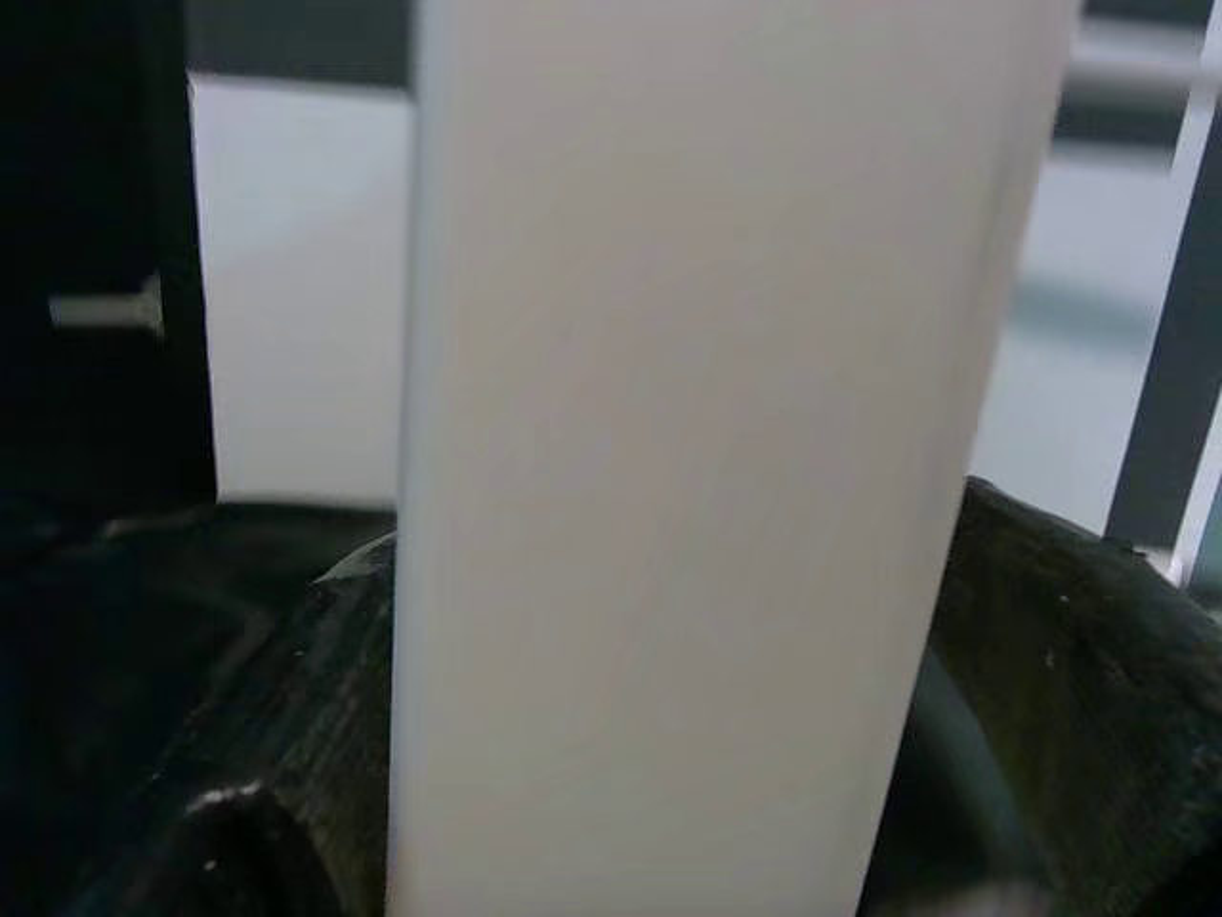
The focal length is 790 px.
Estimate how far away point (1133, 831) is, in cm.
6.0
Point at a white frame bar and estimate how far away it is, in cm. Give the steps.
Position in the image: (688, 480)
Edges: (403, 447), (966, 466)
Apparent size = sqrt((966 - 403)**2 + (466 - 447)**2) = 563 px
Real size ~ 4.5 cm
Distance = focal length * real size / apparent size = 790 * 4.5 / 563 = 6.3 cm
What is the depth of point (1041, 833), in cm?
6.9
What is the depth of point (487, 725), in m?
0.064
